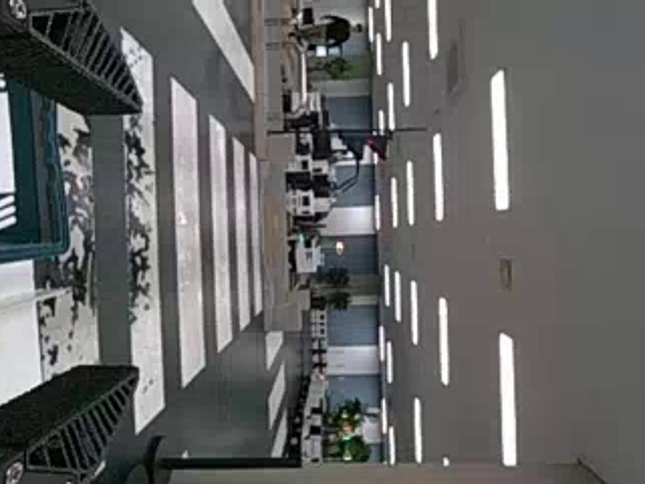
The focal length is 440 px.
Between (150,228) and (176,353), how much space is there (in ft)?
3.073

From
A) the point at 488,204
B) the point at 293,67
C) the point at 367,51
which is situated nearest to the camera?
the point at 488,204

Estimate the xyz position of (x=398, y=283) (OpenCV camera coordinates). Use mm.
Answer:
(1826, 1009, 10752)

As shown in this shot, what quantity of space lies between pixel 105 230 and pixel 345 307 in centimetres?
1202.5

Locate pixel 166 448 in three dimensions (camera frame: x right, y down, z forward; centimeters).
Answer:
(-100.2, 132.6, 275.0)

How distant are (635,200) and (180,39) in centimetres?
315.9

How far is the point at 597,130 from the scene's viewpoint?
2.618 m

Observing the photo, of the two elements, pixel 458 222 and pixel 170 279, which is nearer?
pixel 170 279

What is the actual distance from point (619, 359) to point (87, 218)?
2.887 m

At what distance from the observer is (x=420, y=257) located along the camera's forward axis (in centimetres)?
800.5

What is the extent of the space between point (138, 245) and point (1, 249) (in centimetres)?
233.1

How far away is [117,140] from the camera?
7.430 ft

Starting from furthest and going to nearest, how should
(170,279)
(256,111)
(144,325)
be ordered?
(256,111) > (170,279) > (144,325)

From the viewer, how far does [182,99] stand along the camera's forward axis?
10.800ft

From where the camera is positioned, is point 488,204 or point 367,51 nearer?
point 488,204

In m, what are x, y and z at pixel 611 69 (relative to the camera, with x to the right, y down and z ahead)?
(1.601, -0.958, 2.465)

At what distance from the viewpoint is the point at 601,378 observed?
104.41 inches

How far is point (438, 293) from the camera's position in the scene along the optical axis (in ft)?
21.971

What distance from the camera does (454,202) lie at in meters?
5.711

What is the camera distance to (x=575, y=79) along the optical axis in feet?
9.268

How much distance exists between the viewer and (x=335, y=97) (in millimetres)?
14002

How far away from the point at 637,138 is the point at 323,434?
9125mm

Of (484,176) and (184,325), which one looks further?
(484,176)
